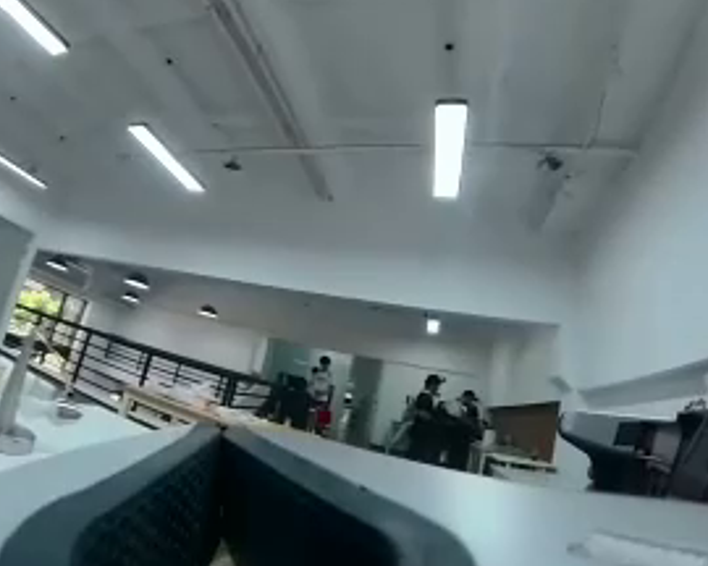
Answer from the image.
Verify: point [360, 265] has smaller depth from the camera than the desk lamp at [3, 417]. No.
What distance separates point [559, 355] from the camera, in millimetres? 4094mm.
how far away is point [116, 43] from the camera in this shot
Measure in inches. 109.6in.
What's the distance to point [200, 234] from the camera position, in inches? 205.7in.
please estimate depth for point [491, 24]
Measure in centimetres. 232.4cm.
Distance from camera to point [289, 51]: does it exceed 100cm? Yes.
